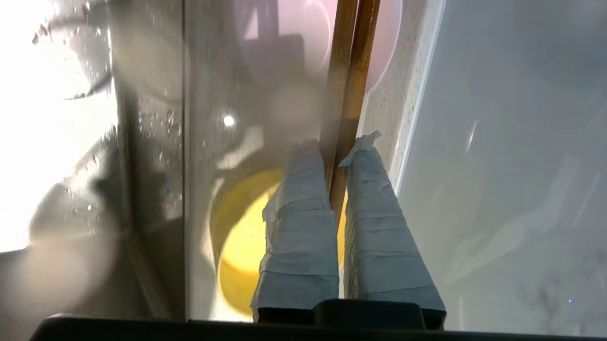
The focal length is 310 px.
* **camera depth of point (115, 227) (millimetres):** 404
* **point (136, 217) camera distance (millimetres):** 408
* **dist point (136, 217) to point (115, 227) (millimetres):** 29
